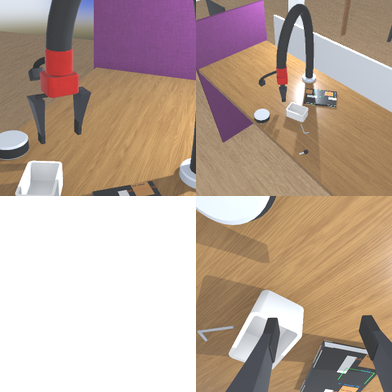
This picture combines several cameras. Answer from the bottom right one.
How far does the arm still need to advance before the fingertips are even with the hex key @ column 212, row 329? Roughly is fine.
8 cm
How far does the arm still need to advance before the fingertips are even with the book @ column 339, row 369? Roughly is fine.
7 cm
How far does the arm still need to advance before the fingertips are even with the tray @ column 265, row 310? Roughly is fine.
4 cm
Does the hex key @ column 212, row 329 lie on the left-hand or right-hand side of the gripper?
left
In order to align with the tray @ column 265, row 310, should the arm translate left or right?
left
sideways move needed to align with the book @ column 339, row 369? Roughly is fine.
5 cm right
